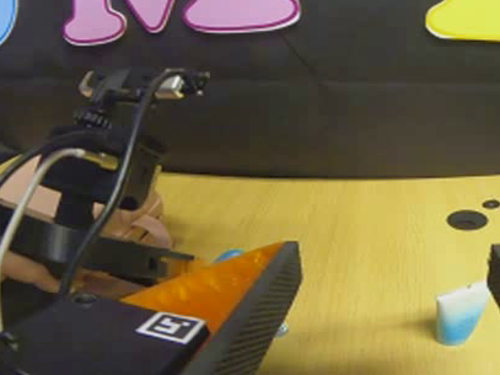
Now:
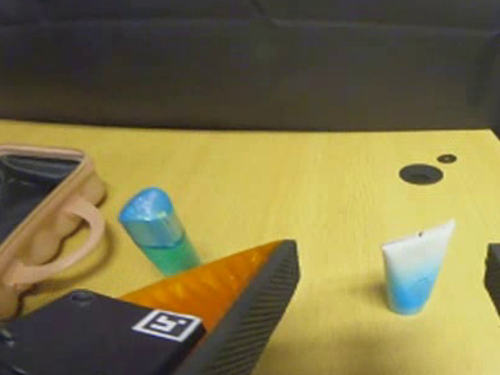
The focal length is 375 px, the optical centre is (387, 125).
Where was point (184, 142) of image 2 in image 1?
[242, 188]
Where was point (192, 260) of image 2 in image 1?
hidden
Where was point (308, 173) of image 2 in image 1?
[363, 223]
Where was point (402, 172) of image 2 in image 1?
[449, 218]
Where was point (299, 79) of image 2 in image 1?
[352, 132]
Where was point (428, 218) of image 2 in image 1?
[471, 264]
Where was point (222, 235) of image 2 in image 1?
hidden
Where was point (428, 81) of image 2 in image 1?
[473, 132]
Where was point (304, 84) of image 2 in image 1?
[356, 137]
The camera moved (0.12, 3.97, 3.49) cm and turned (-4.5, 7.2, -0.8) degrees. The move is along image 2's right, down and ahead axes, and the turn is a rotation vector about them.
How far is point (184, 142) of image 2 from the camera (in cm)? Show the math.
Match in image 1: (242, 188)
Lens distortion: too large to triangulate
Estimated depth ~ 48.4 cm
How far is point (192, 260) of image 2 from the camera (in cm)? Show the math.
Match in image 1: hidden, so can't triangulate
Estimated depth ~ 21.3 cm
